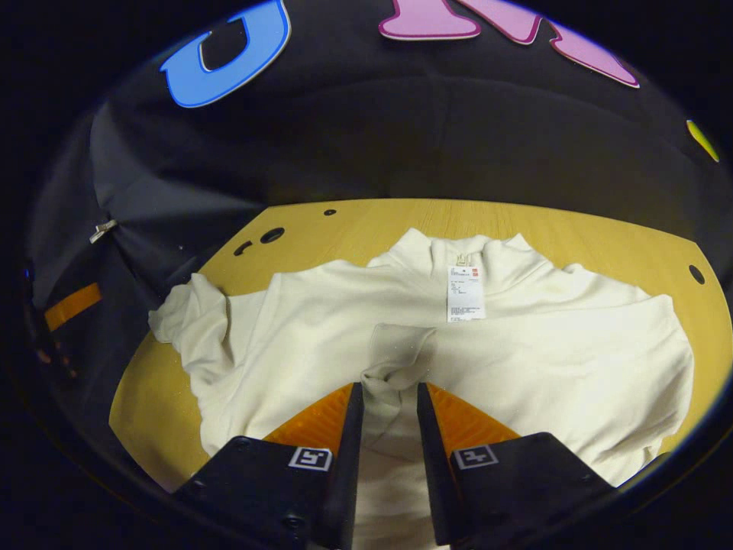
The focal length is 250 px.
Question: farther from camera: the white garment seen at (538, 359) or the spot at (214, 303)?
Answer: spot at (214, 303)

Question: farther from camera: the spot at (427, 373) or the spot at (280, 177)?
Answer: spot at (280, 177)

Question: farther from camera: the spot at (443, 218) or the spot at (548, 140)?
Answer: spot at (443, 218)

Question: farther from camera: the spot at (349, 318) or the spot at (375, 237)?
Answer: spot at (375, 237)

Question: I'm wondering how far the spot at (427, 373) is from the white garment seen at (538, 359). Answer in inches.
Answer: 4.0

